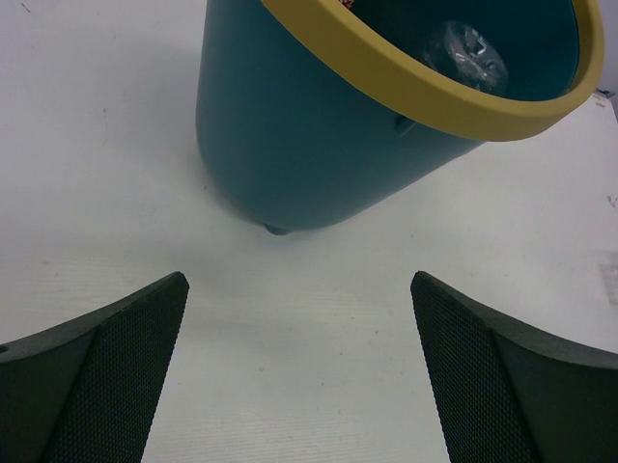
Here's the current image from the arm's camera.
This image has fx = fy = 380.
For the fingertips to be even with the bin near <321, 118>, the arm must advance 10 centimeters.
